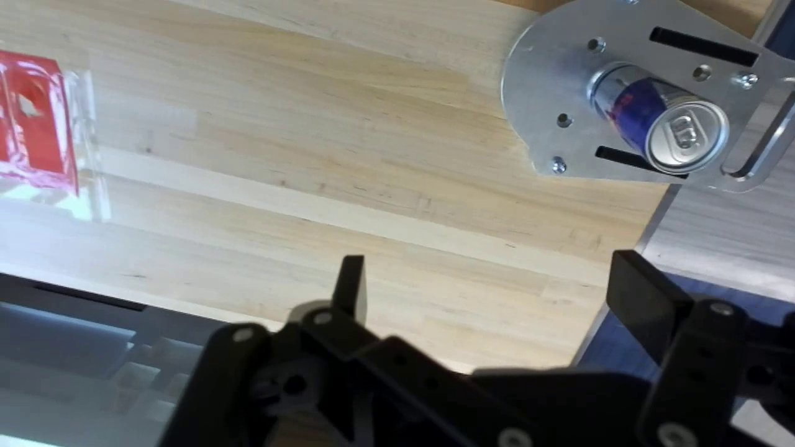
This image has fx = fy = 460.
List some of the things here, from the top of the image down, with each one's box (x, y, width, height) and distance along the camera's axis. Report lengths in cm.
- silver metal plate: [501, 0, 294, 192]; 42.3 cm
- red plastic package: [0, 51, 79, 145]; 52.7 cm
- blue and silver can: [591, 65, 138, 109]; 31.7 cm

